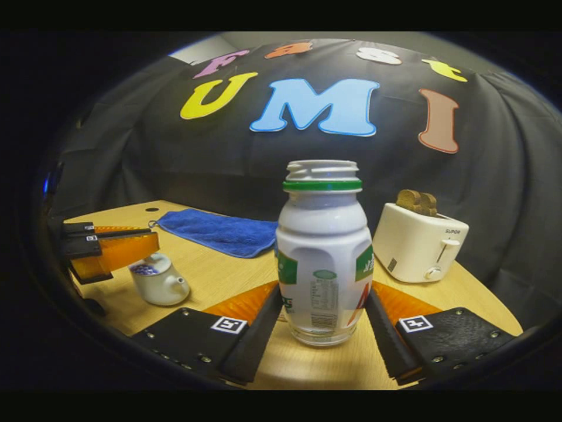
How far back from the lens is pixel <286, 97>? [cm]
43.8 cm.
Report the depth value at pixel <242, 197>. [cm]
57.5 cm.
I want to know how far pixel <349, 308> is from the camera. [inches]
3.7 in.
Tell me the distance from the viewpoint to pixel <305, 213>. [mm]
91 mm.
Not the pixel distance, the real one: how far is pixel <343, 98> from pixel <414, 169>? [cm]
31.8 cm.
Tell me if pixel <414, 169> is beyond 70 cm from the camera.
Nope.
